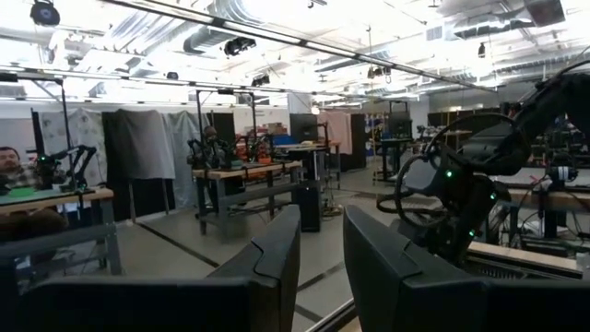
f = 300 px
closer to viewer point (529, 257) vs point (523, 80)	point (529, 257)
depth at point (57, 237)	2.48 meters
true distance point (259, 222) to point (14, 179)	2.79 meters
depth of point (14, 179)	2.67 meters
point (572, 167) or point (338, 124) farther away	point (338, 124)
